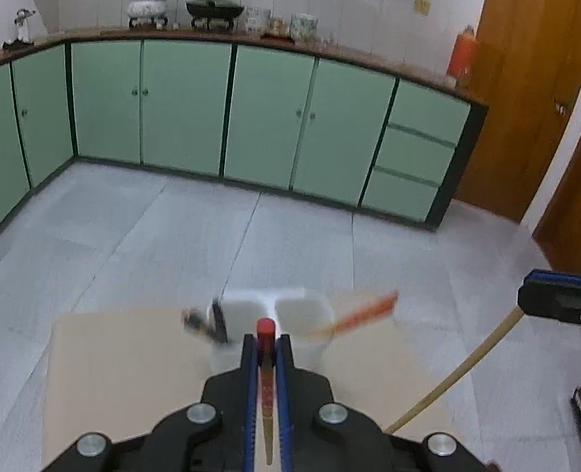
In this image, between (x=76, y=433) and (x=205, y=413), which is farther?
(x=76, y=433)

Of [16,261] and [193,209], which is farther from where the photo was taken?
[193,209]

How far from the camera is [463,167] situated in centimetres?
161.3

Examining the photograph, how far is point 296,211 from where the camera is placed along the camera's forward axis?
178.1cm

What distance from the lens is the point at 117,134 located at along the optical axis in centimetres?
172.3

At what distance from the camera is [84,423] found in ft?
1.150

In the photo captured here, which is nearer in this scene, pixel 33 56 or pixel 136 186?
pixel 33 56

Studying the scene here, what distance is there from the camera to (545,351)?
51.45 inches

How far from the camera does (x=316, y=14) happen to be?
1738 millimetres

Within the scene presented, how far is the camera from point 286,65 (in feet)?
4.749

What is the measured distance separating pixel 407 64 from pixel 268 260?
1338 millimetres

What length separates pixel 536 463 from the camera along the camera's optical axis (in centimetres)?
84.5

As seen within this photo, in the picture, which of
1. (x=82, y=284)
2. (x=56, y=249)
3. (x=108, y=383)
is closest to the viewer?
(x=108, y=383)

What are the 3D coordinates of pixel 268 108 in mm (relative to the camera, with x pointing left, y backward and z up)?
(95, -1581, 598)

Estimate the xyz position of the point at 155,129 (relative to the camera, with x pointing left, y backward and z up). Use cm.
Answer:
(69.3, -169.3, 56.8)

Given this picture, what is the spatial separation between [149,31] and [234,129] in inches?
27.37

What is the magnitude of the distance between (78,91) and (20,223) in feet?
2.594

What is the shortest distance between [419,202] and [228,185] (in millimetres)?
1023

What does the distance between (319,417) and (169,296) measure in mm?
1217

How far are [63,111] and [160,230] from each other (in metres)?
0.976

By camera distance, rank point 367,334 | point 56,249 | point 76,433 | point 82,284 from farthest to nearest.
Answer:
point 56,249 > point 82,284 > point 367,334 > point 76,433

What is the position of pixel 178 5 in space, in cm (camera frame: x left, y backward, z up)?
(65.0, -174.2, 142.9)

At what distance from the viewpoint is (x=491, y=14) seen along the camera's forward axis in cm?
154.3
